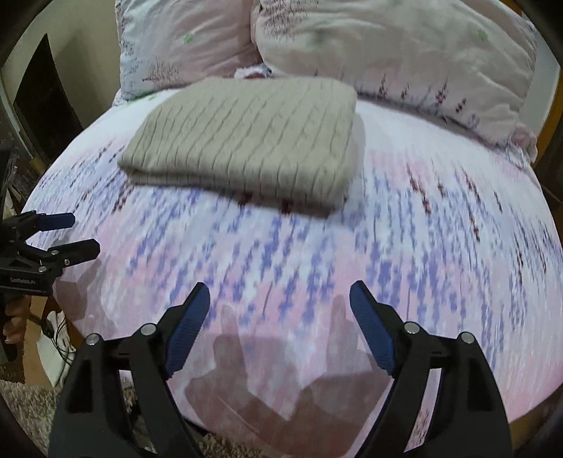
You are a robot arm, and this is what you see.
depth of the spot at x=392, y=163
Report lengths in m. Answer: The depth is 0.204 metres.
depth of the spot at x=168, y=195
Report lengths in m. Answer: The depth is 0.187 metres.
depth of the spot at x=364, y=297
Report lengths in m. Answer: The depth is 0.092 metres.
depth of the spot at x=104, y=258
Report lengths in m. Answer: The depth is 0.151 metres.
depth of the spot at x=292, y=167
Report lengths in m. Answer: The depth is 0.144 metres.
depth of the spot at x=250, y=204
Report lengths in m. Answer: The depth is 0.175 metres.
